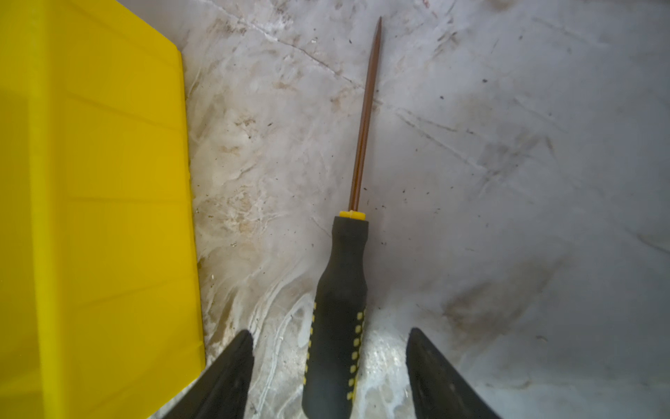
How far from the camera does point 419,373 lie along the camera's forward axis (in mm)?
83

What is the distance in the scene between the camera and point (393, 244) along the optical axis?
0.124m

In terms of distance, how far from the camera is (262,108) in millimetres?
152

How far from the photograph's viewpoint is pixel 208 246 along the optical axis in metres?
0.164

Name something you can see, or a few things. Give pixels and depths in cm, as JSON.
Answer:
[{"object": "bin", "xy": [109, 217], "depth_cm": 11.6}, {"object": "screwdriver", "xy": [339, 290], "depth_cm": 11.0}]

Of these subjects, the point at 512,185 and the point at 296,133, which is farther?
the point at 296,133

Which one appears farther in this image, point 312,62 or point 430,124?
point 312,62

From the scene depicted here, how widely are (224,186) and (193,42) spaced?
0.346 ft

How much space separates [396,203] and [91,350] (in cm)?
15.5

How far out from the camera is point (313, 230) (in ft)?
0.455

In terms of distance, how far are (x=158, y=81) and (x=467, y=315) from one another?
8.69 inches

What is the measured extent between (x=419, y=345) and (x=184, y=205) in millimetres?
161

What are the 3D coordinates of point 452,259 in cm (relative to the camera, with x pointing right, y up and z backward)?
(6.0, -2.3, -11.5)

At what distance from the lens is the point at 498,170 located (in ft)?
0.359

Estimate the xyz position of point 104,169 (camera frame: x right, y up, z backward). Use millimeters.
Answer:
(-112, 18, -116)

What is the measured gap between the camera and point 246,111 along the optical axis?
0.156m

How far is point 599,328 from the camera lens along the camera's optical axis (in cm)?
9.7

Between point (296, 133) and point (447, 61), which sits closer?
point (447, 61)
